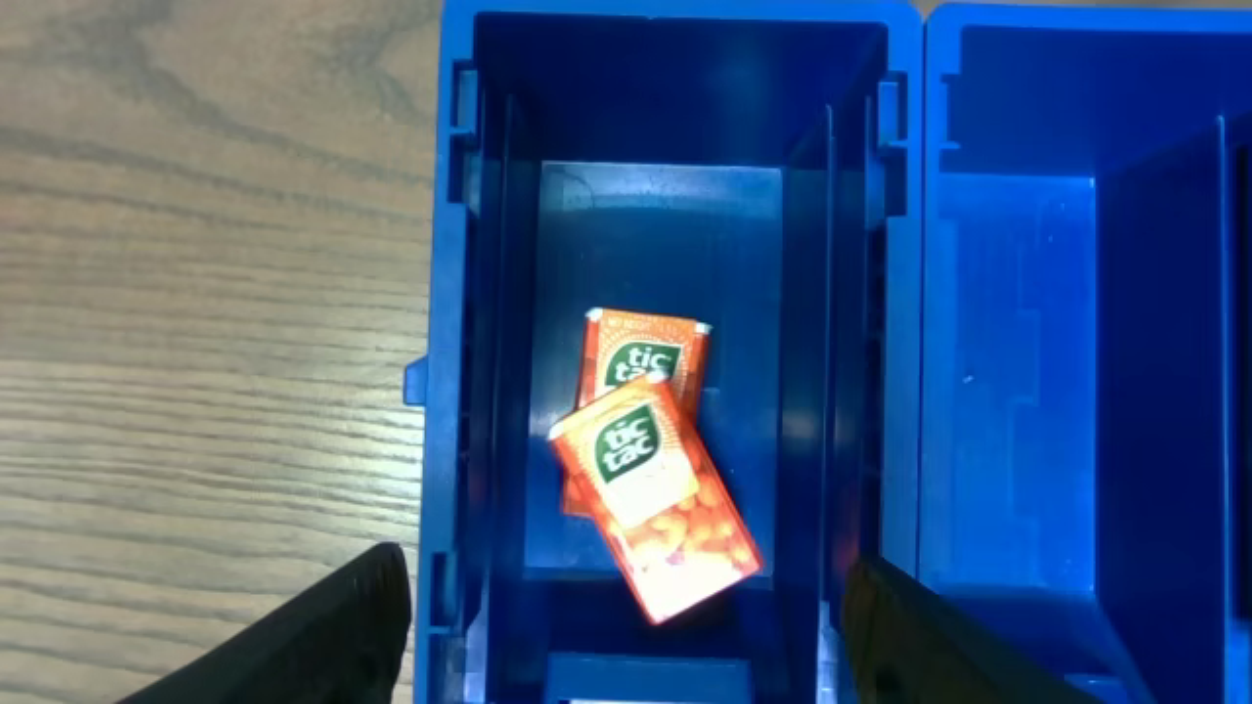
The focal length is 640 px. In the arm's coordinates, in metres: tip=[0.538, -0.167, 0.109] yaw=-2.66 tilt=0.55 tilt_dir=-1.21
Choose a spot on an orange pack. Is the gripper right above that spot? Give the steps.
Orange pack: at (636, 462)
Where the gripper would land: (610, 512)
Error right in the image: about 0.006 m
Error up in the image: about 0.012 m
Image right, in the arm's axes = (cos(yaw), sin(yaw)) = (cos(-2.66), sin(-2.66)) = (-0.886, -0.463)
Image up, in the arm's axes = (-sin(yaw), cos(yaw)) = (0.463, -0.886)
Move = error right * image right + error up * image up = 0.006 * (-0.886, -0.463) + 0.012 * (0.463, -0.886) = (0.000, -0.013) m
New position = tip + move = (0.538, -0.167) + (0.000, -0.013) = (0.538, -0.180) m
Length of the move = sqrt(0.000^2 + (-0.013)^2) = 0.013 m
Lined up (within 0.02 m)? 0.013 < 0.02, so yes
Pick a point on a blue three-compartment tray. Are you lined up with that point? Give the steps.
Blue three-compartment tray: at (936, 198)
Where the gripper would land: (610, 512)
Error right in the image: about 0.063 m
Error up in the image: about 0.070 m
Image right, in the arm's axes = (cos(yaw), sin(yaw)) = (cos(-2.66), sin(-2.66)) = (-0.886, -0.463)
Image up, in the arm's axes = (-sin(yaw), cos(yaw)) = (0.463, -0.886)
Move = error right * image right + error up * image up = 0.063 * (-0.886, -0.463) + 0.070 * (0.463, -0.886) = (-0.023, -0.091) m
New position = tip + move = (0.538, -0.167) + (-0.023, -0.091) = (0.515, -0.258) m
Length of the move = sqrt((-0.023)^2 + (-0.091)^2) = 0.094 m
Lined up (within 0.02 m)? 0.094 >= 0.02, so no
